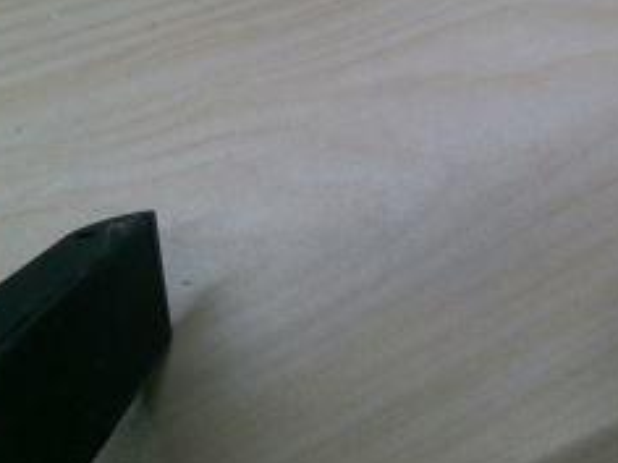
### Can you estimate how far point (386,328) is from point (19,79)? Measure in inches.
About 3.8 inches apart.

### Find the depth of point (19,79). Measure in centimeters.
Maybe 13.1 centimeters.

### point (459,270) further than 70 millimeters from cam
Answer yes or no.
yes

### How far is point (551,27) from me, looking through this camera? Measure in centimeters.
About 11.7 centimeters from the camera.

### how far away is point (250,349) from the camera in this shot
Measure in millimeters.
The camera is 100 millimeters from point (250,349).

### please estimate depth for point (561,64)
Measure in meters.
Point (561,64) sits about 0.113 meters away.

